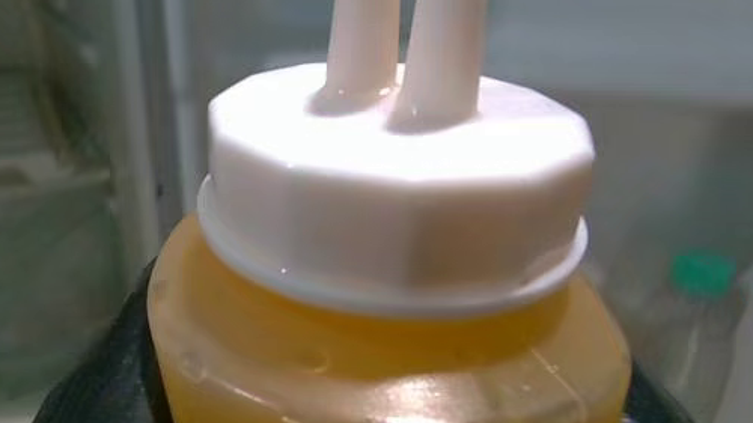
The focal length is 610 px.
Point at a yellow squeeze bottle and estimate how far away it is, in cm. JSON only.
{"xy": [384, 345], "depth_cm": 5.6}
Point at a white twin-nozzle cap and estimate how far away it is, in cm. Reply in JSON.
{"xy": [374, 185], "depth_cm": 5.3}
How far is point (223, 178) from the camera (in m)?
0.062
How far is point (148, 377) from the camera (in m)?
0.061
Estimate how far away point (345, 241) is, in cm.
5.5
